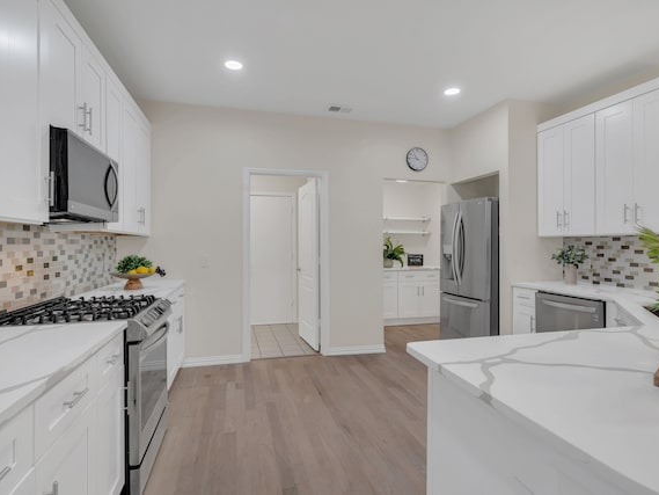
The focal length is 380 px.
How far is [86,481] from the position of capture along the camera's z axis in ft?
4.59

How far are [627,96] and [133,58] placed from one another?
3852 mm

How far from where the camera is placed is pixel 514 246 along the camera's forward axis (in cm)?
375

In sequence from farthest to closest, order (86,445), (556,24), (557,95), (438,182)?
(438,182) → (557,95) → (556,24) → (86,445)

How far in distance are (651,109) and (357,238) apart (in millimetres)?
2735

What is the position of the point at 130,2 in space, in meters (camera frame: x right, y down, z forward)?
(-1.18, -1.45, 2.26)

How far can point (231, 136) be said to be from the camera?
3970 mm

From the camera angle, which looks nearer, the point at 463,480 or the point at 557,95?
the point at 463,480

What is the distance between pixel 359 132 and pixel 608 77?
7.68 ft

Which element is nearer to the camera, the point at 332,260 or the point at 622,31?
the point at 622,31

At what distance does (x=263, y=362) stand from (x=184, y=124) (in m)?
2.57

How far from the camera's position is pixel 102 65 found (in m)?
2.44

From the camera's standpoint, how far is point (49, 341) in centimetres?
145

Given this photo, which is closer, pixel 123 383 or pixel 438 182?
pixel 123 383

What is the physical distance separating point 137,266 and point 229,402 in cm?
137

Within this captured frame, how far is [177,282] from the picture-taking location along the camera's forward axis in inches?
142

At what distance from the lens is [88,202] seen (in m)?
1.94

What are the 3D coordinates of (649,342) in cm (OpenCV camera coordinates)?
(115, 34, 136)

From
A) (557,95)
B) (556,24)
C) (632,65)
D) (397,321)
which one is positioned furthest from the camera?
(397,321)

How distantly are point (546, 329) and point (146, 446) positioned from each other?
312 centimetres

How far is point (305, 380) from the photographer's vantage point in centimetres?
347

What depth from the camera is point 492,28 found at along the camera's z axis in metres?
2.53

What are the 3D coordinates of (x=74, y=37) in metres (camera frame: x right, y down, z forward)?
(-1.36, -1.11, 2.03)
